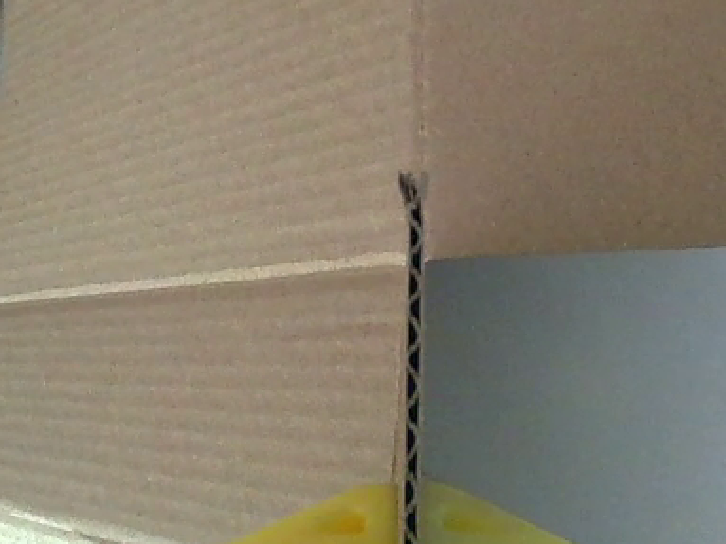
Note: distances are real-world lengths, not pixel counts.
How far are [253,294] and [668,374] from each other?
100 millimetres

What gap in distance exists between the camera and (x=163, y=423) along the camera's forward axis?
151 mm

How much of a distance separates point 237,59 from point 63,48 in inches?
2.67

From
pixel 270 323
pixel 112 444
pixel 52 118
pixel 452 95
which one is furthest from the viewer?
pixel 52 118

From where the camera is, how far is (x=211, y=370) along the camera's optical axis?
0.476ft

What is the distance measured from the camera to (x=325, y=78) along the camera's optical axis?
134 mm

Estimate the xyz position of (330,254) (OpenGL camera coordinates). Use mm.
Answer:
(-5, 3, -129)

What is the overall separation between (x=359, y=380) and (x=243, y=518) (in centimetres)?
3.5

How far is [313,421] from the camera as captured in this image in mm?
126

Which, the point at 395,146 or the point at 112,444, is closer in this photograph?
the point at 395,146

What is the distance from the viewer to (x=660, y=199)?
9.6cm

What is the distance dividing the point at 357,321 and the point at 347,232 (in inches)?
0.61

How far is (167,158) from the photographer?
0.533 ft

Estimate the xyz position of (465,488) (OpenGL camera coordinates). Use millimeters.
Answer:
(26, -55, -190)

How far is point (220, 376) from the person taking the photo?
5.62 inches

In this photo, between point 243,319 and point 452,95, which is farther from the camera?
point 243,319

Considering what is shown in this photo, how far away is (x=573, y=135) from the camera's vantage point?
0.10 metres

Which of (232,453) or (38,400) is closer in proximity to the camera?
(232,453)

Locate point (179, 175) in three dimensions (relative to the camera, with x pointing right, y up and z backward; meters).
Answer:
(-0.039, 0.021, -0.159)

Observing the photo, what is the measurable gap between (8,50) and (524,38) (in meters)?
0.16

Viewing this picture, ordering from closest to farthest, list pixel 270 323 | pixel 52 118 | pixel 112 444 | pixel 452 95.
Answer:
pixel 452 95 < pixel 270 323 < pixel 112 444 < pixel 52 118

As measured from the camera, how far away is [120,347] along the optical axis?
164 mm

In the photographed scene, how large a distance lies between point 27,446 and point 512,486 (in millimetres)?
117
